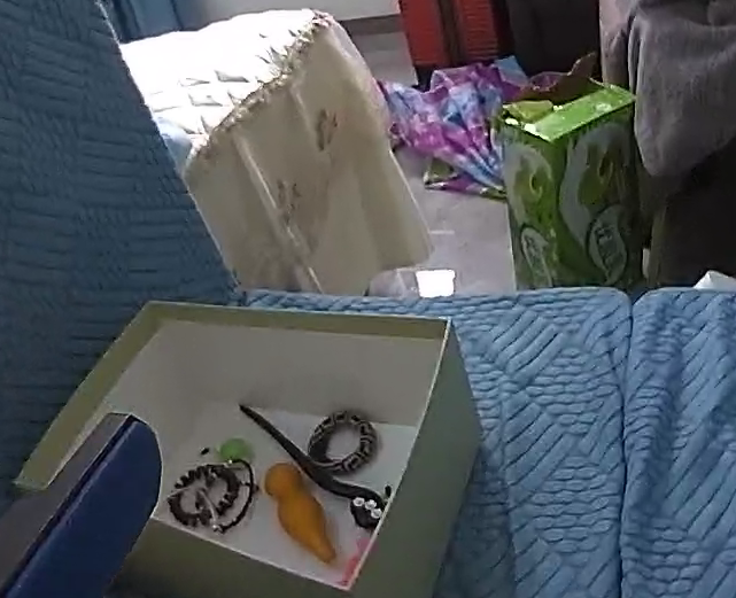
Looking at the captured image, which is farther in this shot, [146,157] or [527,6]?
[527,6]

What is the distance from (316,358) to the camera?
19.00 inches

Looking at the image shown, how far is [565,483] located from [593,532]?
43 mm

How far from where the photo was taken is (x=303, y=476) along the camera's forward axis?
1.601 ft

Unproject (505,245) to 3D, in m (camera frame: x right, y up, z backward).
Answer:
(0.262, 0.102, -1.326)

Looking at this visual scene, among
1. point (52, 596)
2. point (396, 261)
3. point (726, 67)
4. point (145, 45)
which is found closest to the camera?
point (52, 596)

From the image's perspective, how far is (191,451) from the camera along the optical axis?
0.538 m

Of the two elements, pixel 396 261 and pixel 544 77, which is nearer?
pixel 396 261

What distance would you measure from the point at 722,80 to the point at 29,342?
2.388 feet

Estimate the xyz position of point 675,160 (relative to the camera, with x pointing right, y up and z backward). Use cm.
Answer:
(38.1, 16.8, -80.3)

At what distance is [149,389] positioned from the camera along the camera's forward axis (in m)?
0.518

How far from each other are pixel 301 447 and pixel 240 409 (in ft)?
0.231

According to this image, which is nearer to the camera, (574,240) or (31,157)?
(31,157)

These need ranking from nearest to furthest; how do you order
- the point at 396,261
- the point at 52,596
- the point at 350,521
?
the point at 52,596 → the point at 350,521 → the point at 396,261

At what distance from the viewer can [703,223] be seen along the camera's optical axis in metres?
0.975

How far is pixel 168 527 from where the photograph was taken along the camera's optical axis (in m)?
0.348

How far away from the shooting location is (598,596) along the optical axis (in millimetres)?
360

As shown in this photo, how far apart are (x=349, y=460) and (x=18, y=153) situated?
313 mm

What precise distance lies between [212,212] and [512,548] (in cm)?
45.3

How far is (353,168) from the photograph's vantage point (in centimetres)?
101.6

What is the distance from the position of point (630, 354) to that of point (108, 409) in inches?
14.80

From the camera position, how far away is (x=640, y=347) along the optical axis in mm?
481

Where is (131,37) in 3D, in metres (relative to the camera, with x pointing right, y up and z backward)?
(-0.942, 0.984, -2.498)
